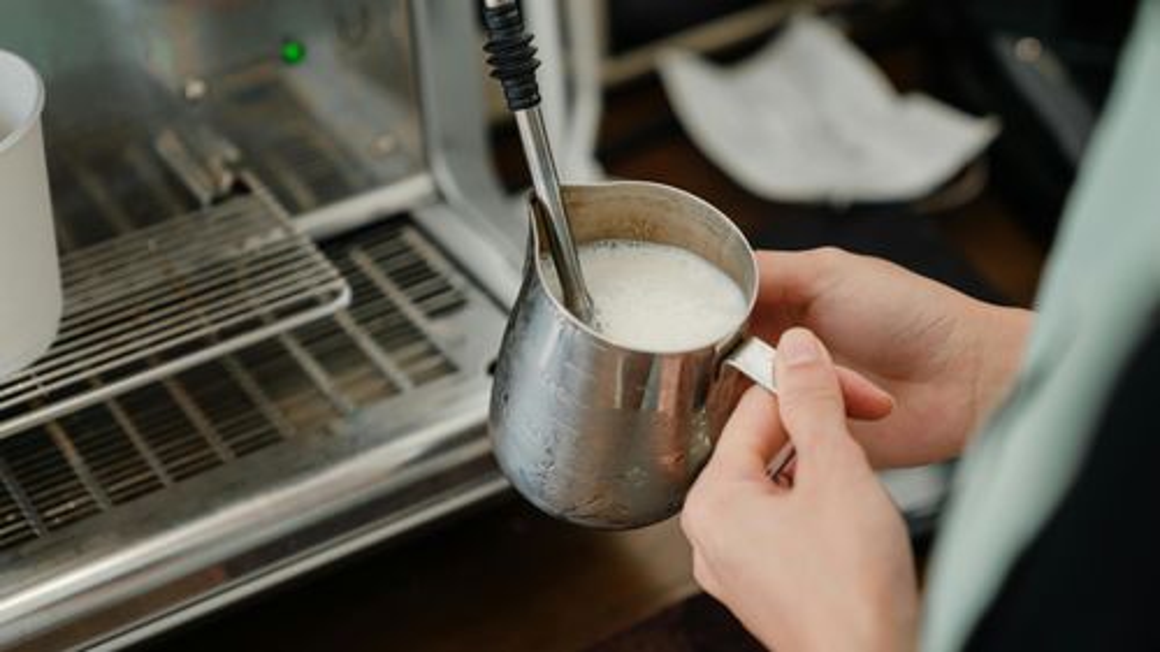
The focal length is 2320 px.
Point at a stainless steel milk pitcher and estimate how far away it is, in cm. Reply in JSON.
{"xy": [611, 390], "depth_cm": 78.9}
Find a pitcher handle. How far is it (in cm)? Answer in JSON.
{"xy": [762, 377], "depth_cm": 80.3}
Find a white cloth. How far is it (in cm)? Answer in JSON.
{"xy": [820, 121], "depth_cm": 143.8}
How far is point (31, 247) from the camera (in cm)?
87.0
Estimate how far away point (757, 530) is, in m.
0.788
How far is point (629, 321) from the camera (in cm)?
82.7
